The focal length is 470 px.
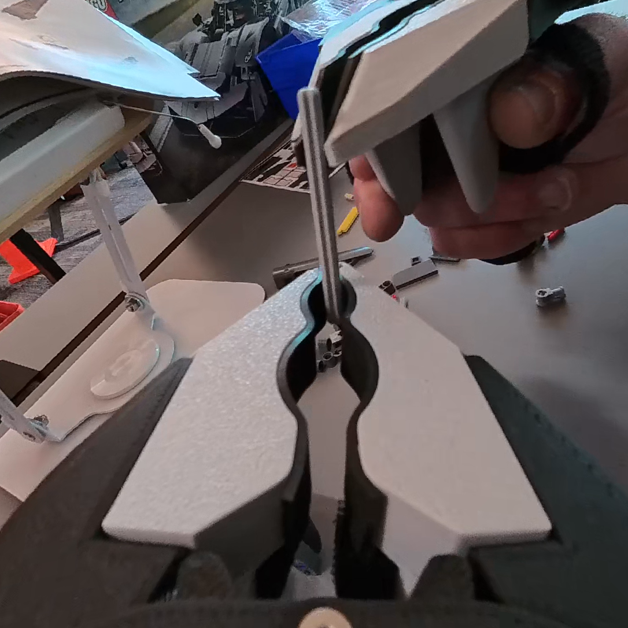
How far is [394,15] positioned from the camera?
0.461ft

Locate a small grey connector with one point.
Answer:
(330, 353)

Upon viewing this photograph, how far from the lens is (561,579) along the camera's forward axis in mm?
57

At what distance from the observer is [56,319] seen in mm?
535

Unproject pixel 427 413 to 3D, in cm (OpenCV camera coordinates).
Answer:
(2.0, 1.8, 8.1)

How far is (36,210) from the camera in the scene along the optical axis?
284mm

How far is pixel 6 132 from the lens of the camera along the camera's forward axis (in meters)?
0.281

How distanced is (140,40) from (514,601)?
485 millimetres

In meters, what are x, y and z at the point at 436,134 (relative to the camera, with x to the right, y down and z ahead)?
(0.046, -0.067, 0.173)

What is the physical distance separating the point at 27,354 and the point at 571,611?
557mm

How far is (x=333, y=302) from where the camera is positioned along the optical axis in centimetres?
12.0

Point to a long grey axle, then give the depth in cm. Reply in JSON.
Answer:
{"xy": [320, 194], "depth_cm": 10.6}

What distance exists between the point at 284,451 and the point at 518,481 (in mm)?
36

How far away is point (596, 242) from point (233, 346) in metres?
0.285

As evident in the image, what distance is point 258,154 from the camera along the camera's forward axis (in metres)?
0.678

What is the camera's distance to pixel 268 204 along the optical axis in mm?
539
